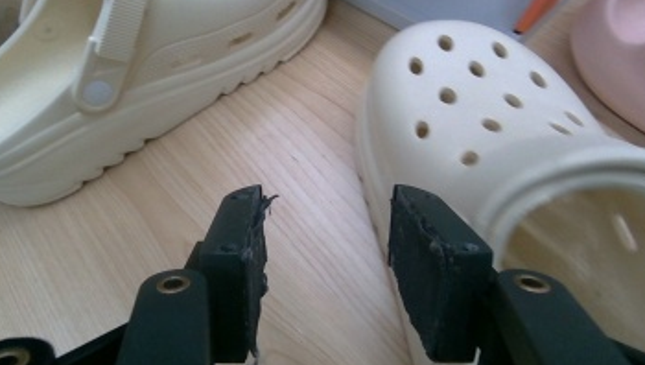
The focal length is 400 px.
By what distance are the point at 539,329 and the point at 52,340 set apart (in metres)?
0.233

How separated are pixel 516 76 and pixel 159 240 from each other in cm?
19.9

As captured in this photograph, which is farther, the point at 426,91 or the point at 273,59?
the point at 273,59

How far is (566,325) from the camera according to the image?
0.063m

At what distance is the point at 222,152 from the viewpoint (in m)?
0.249

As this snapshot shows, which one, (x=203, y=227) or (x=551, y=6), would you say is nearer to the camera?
(x=203, y=227)

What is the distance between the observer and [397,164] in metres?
0.172

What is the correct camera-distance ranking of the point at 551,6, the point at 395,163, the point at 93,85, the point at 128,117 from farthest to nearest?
the point at 551,6 → the point at 128,117 → the point at 93,85 → the point at 395,163

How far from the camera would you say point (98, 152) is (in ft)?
0.764

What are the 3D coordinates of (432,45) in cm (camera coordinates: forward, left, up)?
(18.9, -5.0, 6.3)

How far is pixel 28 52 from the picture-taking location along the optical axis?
240 millimetres

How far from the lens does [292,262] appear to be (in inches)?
8.32

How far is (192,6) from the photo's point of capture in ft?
0.722

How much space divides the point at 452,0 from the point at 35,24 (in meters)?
0.268

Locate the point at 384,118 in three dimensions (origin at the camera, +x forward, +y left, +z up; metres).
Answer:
(0.181, -0.027, 0.028)

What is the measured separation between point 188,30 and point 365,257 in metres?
0.160

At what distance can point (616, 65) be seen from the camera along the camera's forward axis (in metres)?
0.227

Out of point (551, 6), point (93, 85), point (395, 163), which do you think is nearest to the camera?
point (395, 163)

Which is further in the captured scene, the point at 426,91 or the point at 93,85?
the point at 93,85

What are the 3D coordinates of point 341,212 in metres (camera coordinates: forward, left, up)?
(0.223, -0.010, -0.017)

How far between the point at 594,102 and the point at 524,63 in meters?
0.093

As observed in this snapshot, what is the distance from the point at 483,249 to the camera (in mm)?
75
